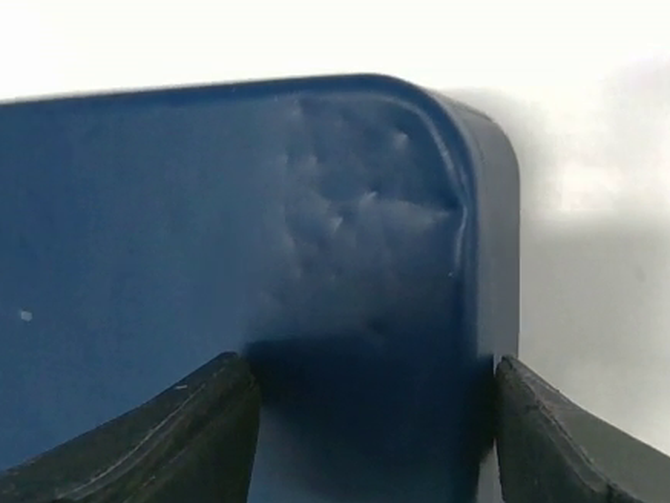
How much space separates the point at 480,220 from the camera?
0.12 meters

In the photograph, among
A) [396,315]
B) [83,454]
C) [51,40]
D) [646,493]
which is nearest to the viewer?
[646,493]

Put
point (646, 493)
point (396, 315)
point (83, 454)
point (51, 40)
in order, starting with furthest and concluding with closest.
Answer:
point (51, 40) → point (396, 315) → point (83, 454) → point (646, 493)

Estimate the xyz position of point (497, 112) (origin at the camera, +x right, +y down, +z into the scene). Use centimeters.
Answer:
(4.5, -3.8, 18.3)

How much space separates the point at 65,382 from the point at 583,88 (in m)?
0.15

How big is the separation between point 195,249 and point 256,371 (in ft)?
0.10

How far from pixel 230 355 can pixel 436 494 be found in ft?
0.17

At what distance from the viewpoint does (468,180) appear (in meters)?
0.12

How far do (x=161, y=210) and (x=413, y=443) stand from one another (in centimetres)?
7.2

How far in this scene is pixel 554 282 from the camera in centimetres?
18.0

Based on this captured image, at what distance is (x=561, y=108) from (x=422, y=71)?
0.134 ft

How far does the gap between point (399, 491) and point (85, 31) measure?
19.0 centimetres

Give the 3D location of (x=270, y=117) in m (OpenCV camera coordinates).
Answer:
(-0.012, -0.026, 0.133)

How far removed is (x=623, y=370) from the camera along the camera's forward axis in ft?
0.57

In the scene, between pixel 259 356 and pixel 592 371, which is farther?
pixel 592 371

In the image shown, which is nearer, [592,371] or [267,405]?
[267,405]

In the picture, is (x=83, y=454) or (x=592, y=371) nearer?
(x=83, y=454)

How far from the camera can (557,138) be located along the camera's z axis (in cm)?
17.7

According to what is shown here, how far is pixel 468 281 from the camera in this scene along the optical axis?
120 millimetres

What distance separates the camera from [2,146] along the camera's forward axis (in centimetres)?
16.3

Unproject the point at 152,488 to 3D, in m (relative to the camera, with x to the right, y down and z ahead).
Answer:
(-0.024, 0.031, 0.088)

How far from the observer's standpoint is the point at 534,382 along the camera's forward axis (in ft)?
0.38

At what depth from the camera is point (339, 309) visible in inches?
5.13
